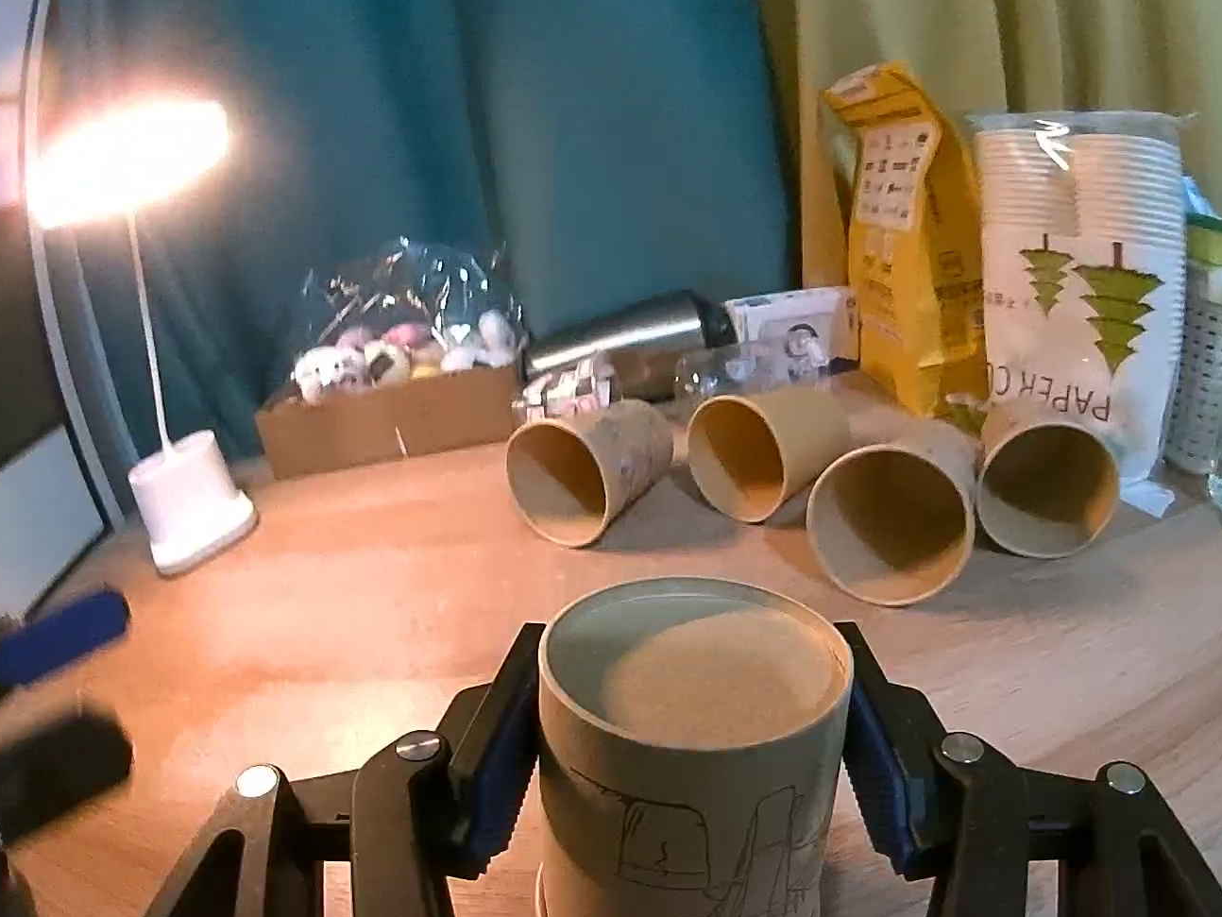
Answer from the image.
How wide is the tan paper cup at (573, 470), so I know how far to open the claw? I need it in cm. Just the number.
9.4
Using depth, how far is the cardboard box at (468, 406) from the tan paper cup at (573, 470)? I need it in cm. Just the number.
16.4
How far from the camera would you say the cardboard box at (468, 406) is? I need it in cm. Just the number.
44.0
